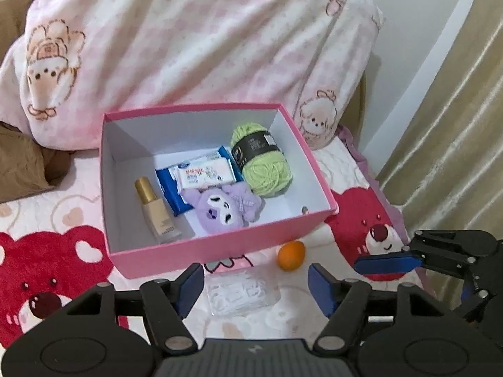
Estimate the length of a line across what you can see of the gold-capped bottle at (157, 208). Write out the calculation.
True size ≈ 3.2 cm
Endpoints: (144, 216), (165, 204)
Size in pixels = √((165 - 144)² + (216 - 204)²) = 24 px
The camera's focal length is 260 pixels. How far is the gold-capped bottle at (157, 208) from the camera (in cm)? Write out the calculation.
Depth = focal length × true size / size in pixels = 260 × 3.2 / 24 = 34.7 cm
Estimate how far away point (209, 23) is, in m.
0.299
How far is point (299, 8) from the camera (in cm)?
31.8
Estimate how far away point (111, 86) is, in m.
0.290
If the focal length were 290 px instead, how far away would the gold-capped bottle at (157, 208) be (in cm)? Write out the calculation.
Depth = focal length × true size / size in pixels = 290 × 3.2 / 24 = 38.7 cm
